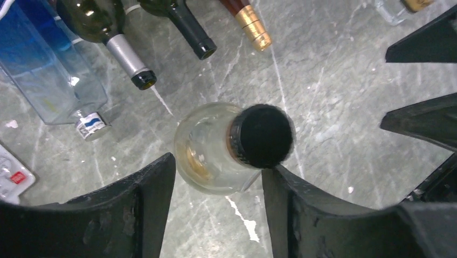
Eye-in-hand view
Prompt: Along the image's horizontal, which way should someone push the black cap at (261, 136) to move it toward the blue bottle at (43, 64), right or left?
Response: Left.

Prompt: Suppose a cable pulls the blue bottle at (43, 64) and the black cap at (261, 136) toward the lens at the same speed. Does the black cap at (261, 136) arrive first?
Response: Yes.

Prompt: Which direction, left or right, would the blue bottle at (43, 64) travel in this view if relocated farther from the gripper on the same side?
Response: Left.

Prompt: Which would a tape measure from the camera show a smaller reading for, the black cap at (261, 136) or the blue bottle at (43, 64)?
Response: The black cap.

